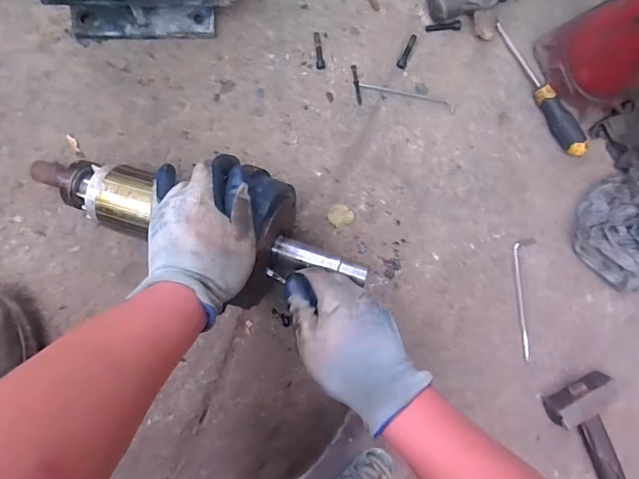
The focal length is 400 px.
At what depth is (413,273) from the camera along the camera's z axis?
0.583 meters

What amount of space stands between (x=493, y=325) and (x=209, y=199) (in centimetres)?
48.1

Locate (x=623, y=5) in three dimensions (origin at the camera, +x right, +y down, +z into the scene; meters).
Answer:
(0.363, -0.280, 0.474)

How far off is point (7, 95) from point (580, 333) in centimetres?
89.8

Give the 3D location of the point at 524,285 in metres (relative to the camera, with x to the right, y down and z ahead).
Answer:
(0.317, 0.070, 0.612)

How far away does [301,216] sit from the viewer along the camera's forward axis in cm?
55.7

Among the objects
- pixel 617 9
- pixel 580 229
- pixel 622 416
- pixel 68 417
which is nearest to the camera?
pixel 68 417

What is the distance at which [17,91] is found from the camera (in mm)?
512

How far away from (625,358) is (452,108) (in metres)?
0.499

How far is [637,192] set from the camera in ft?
1.999

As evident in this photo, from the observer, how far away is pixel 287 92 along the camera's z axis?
0.550m

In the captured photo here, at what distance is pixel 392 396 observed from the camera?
0.322 m

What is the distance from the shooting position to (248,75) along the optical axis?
53.9cm

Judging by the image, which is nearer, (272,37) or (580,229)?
(272,37)

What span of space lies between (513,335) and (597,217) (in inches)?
8.54

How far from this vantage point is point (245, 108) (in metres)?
0.535

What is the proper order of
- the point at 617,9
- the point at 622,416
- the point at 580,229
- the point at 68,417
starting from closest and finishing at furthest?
the point at 68,417, the point at 617,9, the point at 580,229, the point at 622,416

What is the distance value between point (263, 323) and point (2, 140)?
16.46 inches

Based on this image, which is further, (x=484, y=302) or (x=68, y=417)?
(x=484, y=302)

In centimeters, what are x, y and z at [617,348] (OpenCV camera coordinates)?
(48.7, 17.9, 64.9)

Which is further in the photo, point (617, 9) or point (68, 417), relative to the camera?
point (617, 9)

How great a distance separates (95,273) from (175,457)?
0.926 feet

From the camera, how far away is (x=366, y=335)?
1.143ft
